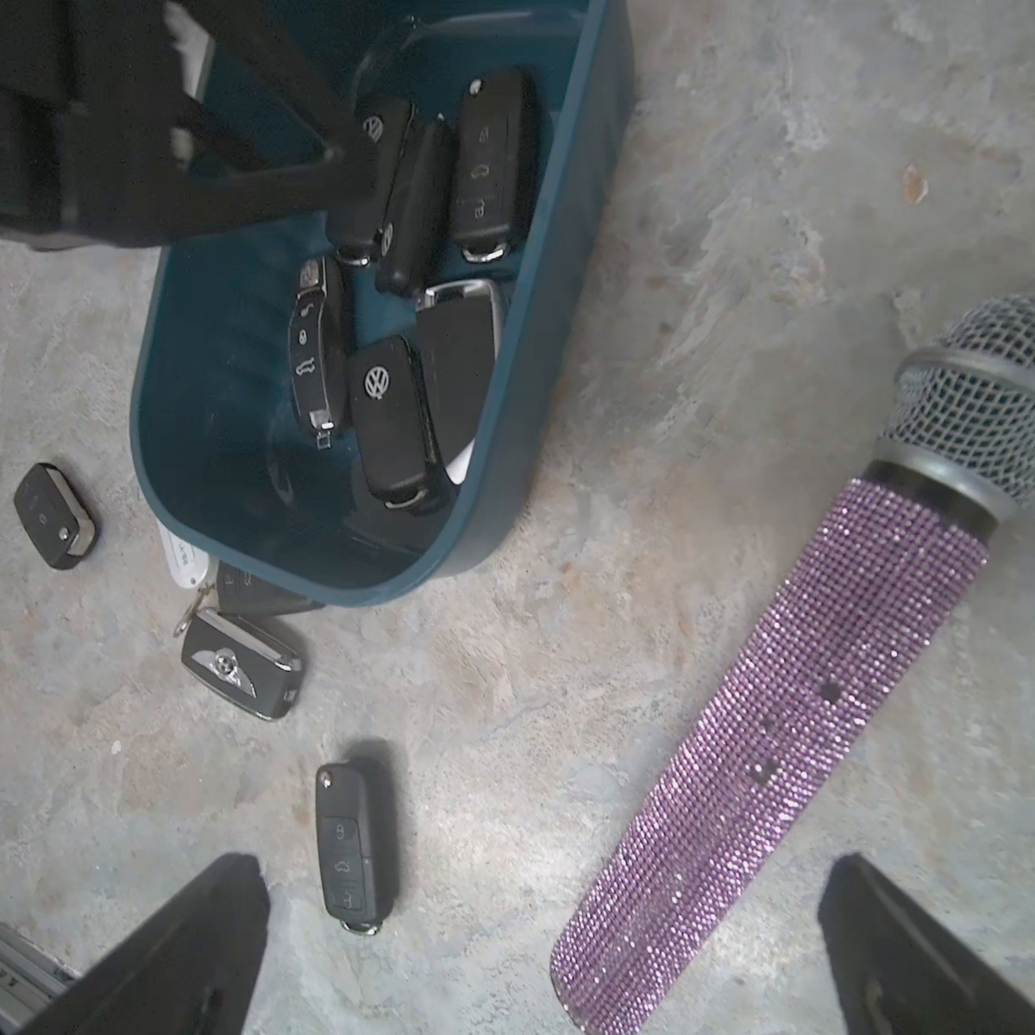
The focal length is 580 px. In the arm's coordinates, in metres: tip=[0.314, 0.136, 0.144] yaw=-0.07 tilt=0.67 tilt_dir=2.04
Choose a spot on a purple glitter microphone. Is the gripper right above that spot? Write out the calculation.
Purple glitter microphone: pixel (808, 699)
Going straight down, the gripper lands at: (676, 722)
Gap right in the image ≈ 0.044 m
Gap up in the image ≈ 0.016 m
Image right, in the arm's axes = (cos(yaw), sin(yaw)) = (cos(-0.07), sin(-0.07)) = (0.998, -0.070)
Image up, in the arm's axes = (-sin(yaw), cos(yaw)) = (0.070, 0.998)
Move = gap right × image right + gap up × image up = 0.044 × (0.998, -0.070) + 0.016 × (0.070, 0.998) = (0.045, 0.013) m
New position = tip + move = (0.314, 0.136) + (0.045, 0.013) = (0.359, 0.149) m
Length of the move = √(0.045² + 0.013²) = 0.047 m
Lined up (within 0.02 m)? 0.047 ≥ 0.02, so no
